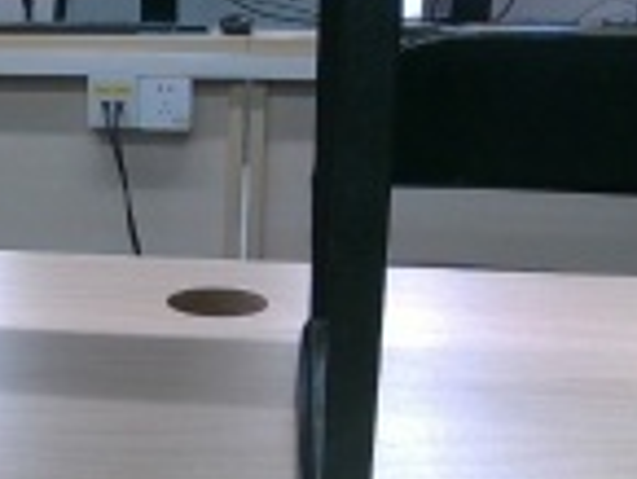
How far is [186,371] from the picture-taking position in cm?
42.1

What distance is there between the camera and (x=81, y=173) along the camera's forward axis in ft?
5.33

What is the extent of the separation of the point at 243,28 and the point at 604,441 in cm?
140.8

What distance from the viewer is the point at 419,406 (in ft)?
1.30

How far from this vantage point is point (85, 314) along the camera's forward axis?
49.2cm

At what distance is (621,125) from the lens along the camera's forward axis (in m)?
1.10

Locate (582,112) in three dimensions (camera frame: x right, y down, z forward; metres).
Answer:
(0.269, -0.131, 1.094)

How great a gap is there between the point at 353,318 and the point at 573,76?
0.86 meters

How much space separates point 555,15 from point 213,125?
0.71 metres

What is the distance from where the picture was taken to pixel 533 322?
52.0 centimetres

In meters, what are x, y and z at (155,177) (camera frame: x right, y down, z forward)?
(-0.285, -0.106, 1.652)

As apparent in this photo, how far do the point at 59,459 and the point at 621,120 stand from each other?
891mm

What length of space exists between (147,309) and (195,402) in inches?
4.99

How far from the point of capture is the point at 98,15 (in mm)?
1994

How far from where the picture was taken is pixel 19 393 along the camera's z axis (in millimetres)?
381

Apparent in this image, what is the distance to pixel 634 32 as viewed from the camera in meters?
1.04

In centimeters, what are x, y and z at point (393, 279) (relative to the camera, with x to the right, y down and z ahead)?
(4.2, 2.5, 59.0)

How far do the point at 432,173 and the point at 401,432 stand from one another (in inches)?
31.48

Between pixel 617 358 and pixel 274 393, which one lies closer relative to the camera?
pixel 274 393

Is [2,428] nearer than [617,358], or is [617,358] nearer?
[2,428]
